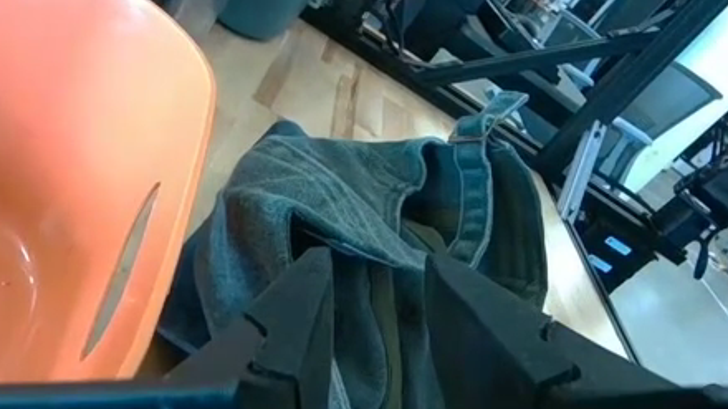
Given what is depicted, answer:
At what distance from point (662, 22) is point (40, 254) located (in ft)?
2.340

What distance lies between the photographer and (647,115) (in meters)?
2.247

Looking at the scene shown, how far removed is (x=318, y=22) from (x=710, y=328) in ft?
10.574

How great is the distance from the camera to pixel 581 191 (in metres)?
0.697

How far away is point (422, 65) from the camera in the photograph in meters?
0.726

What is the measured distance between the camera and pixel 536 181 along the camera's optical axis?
72.6 cm

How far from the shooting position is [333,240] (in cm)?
20.0

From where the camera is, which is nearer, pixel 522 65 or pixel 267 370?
pixel 267 370

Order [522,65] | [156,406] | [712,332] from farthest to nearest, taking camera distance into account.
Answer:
[712,332] > [522,65] > [156,406]

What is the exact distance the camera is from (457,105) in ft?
2.344

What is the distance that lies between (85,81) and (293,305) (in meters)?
0.159

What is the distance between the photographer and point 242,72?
46.2 centimetres

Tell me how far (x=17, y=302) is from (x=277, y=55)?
37.8 centimetres

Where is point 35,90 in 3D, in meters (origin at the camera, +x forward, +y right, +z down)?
(0.196, -0.126, -0.044)

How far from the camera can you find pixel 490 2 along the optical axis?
3.382ft

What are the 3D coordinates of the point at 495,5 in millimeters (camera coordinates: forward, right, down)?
(1039, 255, -387)

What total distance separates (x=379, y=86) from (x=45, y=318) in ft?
1.626

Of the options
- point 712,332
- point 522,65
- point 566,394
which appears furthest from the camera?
point 712,332

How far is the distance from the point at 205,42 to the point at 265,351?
0.445 m

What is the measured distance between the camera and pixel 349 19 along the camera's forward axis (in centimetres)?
66.6

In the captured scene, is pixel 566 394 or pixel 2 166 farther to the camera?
pixel 2 166

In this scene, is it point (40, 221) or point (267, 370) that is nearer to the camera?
point (267, 370)

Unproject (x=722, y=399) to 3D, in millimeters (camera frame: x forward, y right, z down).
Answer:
(39, 25, 14)
